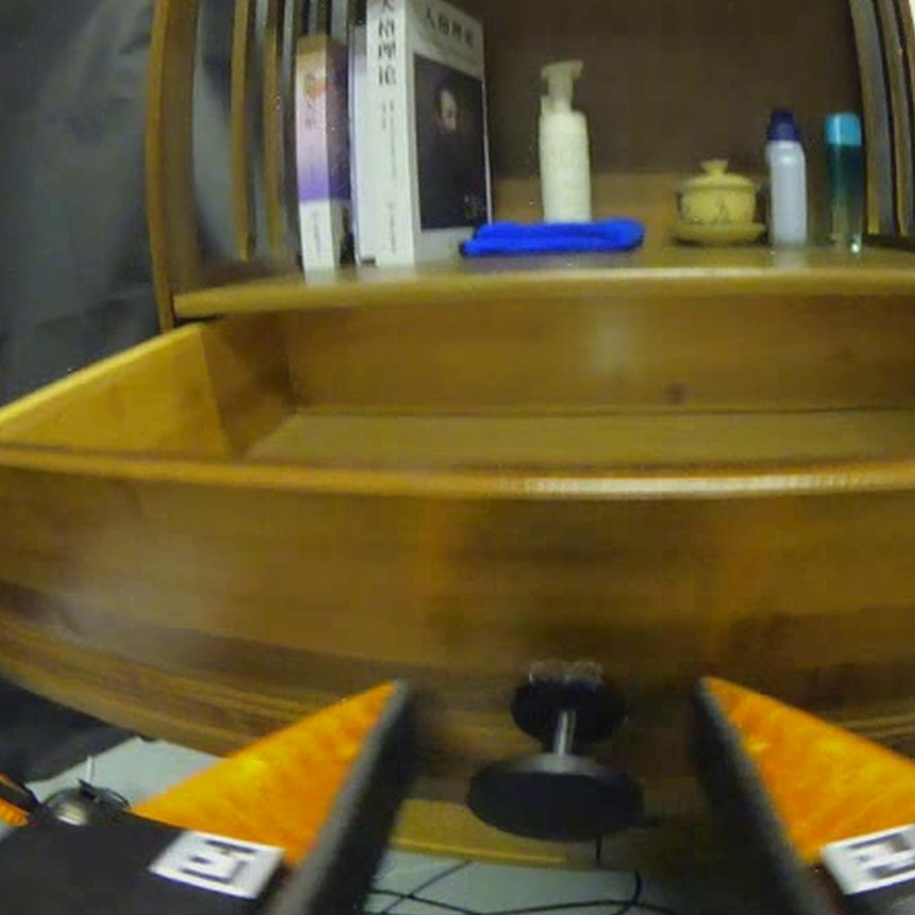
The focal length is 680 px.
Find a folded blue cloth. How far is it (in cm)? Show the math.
Pixel: (555, 235)
Edge pixels: (466, 240), (643, 237)
Apparent size = sqrt((643 - 466)**2 + (240 - 237)**2) = 177 px
True size ~ 14.6 cm
Distance = focal length * true size / apparent size = 680 * 14.6 / 177 = 56.1 cm
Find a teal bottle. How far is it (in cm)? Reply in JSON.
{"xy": [843, 180], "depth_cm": 54.2}
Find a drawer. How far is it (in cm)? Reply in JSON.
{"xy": [613, 567], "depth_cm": 13.5}
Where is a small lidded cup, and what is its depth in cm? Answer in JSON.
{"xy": [718, 200], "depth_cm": 53.0}
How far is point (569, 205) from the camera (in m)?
0.564
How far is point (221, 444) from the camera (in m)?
0.385
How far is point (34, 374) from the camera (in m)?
0.754
